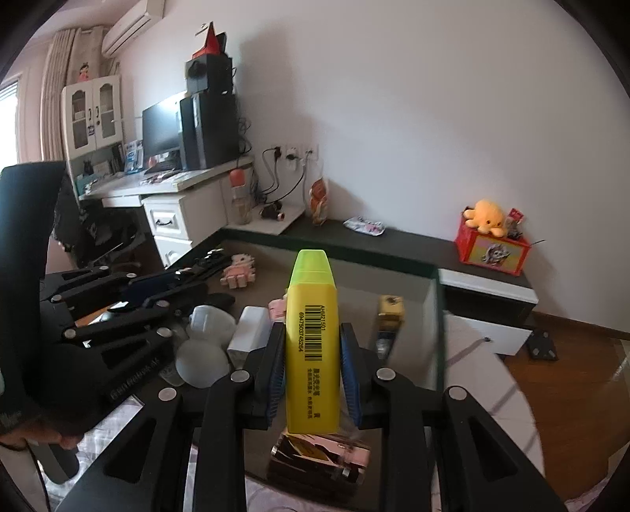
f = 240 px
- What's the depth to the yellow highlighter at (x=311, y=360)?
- ~0.100 m.
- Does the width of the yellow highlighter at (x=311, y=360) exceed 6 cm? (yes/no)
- No.
